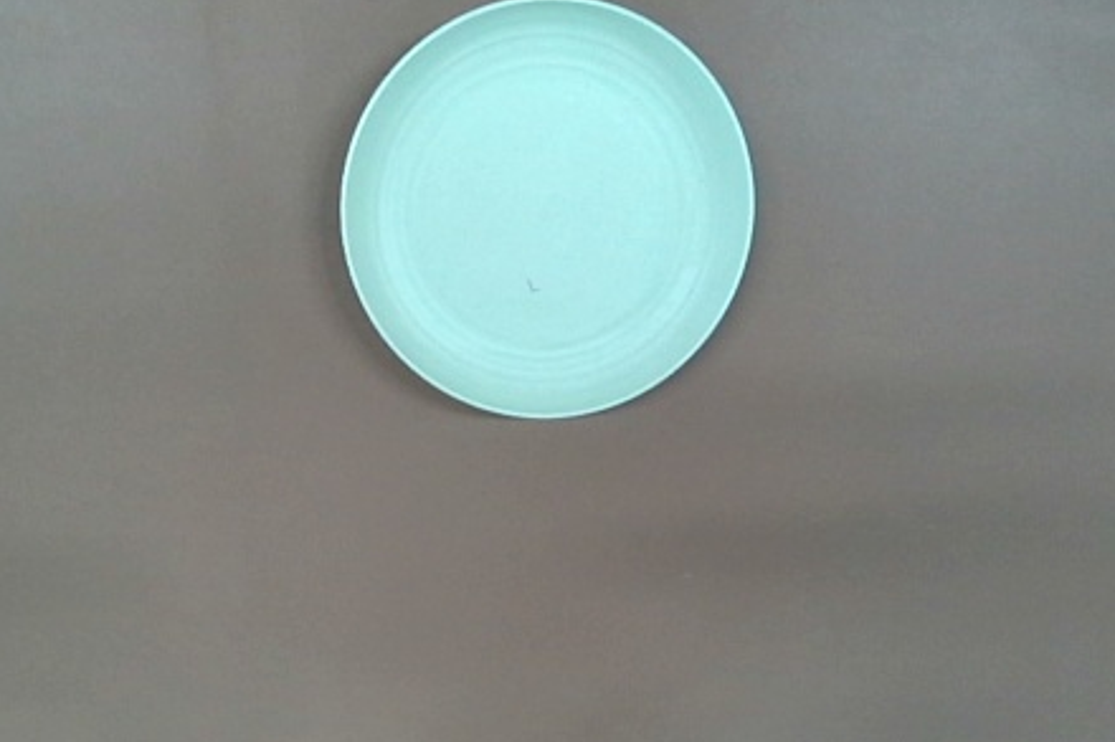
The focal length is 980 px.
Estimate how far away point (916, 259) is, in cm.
56.5
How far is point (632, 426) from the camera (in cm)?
57.9
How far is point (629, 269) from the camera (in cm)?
55.5
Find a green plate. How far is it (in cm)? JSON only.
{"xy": [551, 201], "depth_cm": 54.6}
